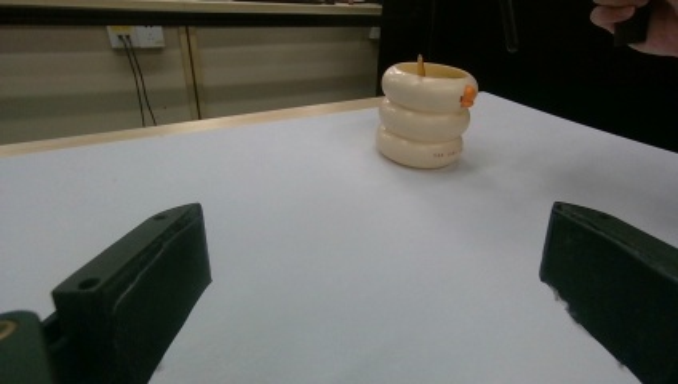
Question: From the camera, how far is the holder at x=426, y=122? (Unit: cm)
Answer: 35.6

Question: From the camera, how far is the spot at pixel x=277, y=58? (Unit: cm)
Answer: 162.3

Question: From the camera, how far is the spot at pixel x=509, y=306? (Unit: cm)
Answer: 22.8

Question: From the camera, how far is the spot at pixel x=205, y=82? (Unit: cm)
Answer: 148.5

